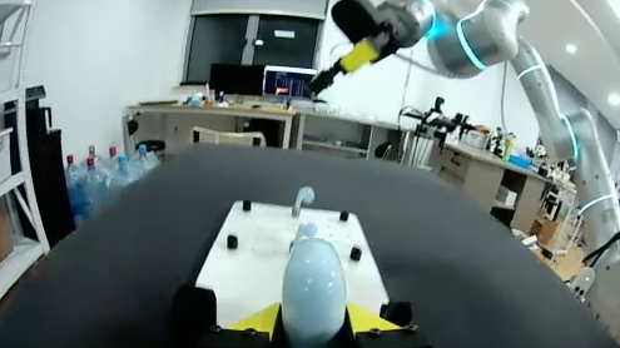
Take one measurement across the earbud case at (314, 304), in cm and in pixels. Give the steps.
Real span ≈ 2.6 cm
Opposite edges: (282, 304), (345, 304)
Apparent span = 345 - 282 = 63 px
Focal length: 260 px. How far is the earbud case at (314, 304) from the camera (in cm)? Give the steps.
Depth = focal length × real span / apparent span = 260 × 2.6 / 63 = 10.7 cm
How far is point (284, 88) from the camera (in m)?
2.500
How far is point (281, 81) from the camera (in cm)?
247.3
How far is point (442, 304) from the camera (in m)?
0.214
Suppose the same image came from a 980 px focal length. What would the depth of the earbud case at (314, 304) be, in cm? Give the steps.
Depth = focal length × real span / apparent span = 980 × 2.6 / 63 = 40.4 cm
